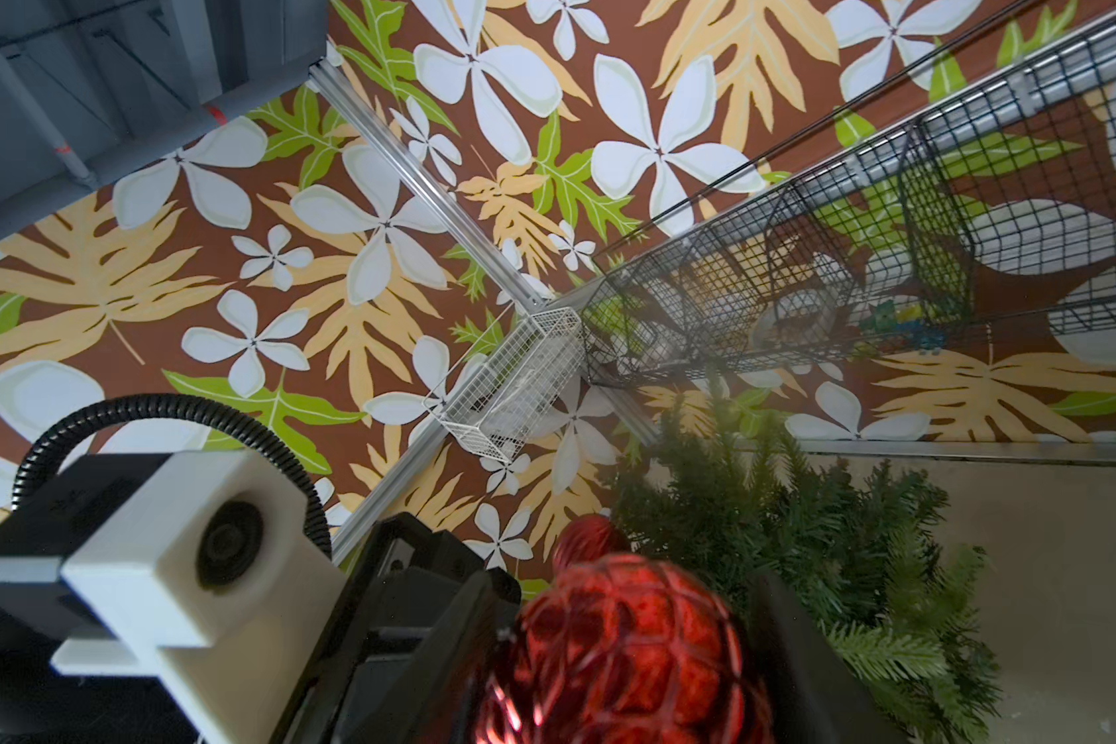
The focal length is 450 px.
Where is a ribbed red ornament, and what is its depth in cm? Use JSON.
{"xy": [622, 665], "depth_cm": 7.2}
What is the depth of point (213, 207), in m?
0.660
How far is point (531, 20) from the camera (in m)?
0.493
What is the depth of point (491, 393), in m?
0.847
